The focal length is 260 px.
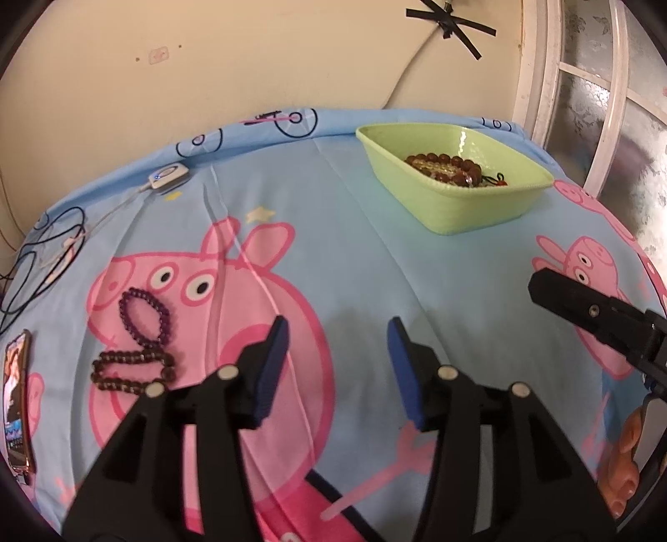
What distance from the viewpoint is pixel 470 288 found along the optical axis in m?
0.159

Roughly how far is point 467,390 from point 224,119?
17.65 inches

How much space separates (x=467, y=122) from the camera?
16.04 inches

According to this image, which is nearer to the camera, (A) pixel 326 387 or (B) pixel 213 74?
(A) pixel 326 387

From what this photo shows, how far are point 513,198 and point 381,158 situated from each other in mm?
122

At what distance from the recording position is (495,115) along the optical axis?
0.448 meters

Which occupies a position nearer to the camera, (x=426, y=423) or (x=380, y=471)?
(x=426, y=423)

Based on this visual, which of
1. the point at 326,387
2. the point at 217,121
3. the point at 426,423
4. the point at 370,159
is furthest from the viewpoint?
the point at 217,121

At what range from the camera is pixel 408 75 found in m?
0.361

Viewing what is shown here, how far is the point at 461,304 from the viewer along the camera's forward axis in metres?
0.150

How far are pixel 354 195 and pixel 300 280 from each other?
0.115 meters

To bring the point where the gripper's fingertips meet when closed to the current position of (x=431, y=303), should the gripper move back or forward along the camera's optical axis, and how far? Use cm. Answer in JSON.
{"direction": "forward", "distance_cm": 2.2}

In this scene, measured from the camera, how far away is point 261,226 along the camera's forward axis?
213 millimetres

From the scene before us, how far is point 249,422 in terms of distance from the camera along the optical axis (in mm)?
64

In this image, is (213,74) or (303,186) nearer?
(303,186)

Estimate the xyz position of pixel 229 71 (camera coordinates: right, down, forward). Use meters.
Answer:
(-0.164, -0.298, 0.289)

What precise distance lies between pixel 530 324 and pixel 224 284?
0.215m

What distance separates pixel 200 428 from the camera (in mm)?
51

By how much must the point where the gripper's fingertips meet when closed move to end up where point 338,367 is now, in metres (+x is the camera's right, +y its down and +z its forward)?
(0.001, 0.019, -0.004)

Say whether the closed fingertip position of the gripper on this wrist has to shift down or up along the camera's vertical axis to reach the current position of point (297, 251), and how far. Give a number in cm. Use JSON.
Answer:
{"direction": "up", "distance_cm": 4.5}

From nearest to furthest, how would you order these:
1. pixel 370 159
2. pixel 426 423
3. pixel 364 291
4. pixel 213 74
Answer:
pixel 426 423 < pixel 364 291 < pixel 370 159 < pixel 213 74

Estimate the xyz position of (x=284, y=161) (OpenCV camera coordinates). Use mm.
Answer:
(-68, -136, 312)

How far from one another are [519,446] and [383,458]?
7.1 cm

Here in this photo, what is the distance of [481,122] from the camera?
16.45 inches

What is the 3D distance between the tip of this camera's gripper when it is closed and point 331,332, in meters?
0.012

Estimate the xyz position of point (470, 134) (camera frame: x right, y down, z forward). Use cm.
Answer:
(17.5, -17.0, 27.0)

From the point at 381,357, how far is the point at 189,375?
11.0 centimetres
